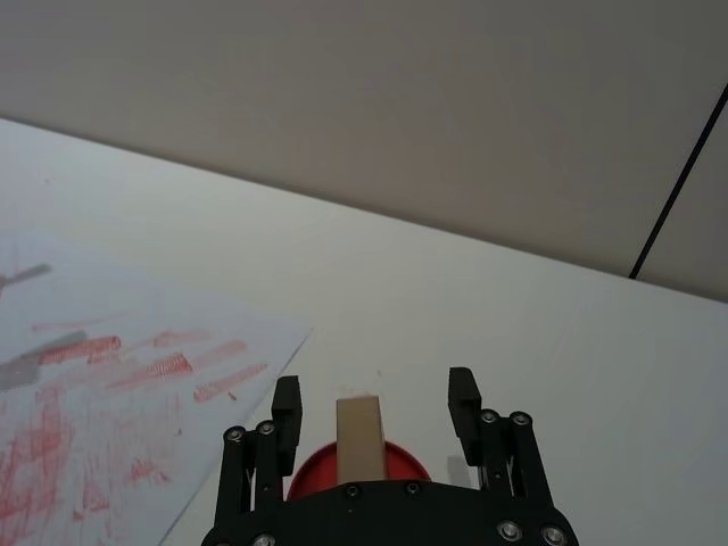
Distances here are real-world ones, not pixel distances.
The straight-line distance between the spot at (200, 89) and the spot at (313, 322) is ten inches.
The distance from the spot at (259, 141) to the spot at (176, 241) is five inches.
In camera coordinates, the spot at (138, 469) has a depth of eight inches.
